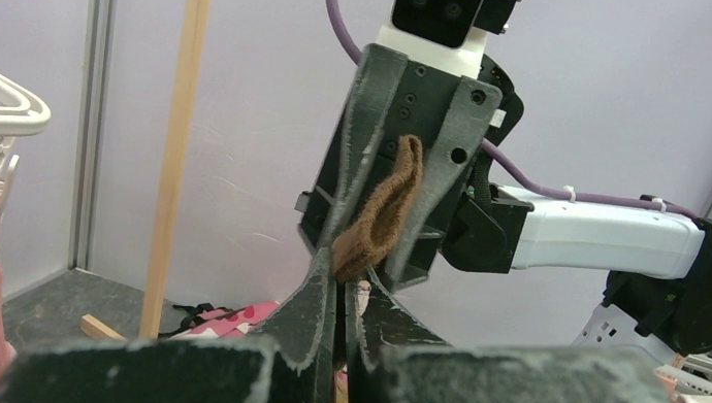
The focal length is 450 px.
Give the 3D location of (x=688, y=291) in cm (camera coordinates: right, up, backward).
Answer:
(29.3, -7.9, -39.3)

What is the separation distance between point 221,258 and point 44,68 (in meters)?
0.418

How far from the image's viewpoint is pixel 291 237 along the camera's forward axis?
79.6cm

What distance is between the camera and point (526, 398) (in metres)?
0.031

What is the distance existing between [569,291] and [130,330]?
0.724 metres

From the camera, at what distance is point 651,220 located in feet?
1.236

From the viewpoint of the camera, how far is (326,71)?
715 millimetres

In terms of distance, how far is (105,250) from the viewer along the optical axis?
0.866 metres

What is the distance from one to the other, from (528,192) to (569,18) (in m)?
0.401

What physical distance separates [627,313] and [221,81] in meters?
0.661

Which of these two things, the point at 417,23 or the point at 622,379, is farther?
the point at 417,23

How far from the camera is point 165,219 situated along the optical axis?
565 millimetres

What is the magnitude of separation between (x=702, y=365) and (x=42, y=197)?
1.215m

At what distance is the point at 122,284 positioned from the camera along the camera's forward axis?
82.7 centimetres

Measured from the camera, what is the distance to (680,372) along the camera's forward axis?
769 millimetres

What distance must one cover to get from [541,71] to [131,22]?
0.669m

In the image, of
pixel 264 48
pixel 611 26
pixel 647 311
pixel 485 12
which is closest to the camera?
pixel 485 12

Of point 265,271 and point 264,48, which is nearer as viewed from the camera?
point 264,48

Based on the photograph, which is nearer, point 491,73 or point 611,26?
point 491,73

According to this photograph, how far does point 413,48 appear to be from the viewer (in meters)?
0.227

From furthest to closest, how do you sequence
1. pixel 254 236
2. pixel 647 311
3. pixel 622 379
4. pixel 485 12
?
pixel 254 236 > pixel 647 311 > pixel 485 12 > pixel 622 379

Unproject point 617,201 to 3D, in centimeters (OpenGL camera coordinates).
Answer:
(23.3, 0.0, -39.8)

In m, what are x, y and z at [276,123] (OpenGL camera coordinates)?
(-0.135, 0.132, -0.750)
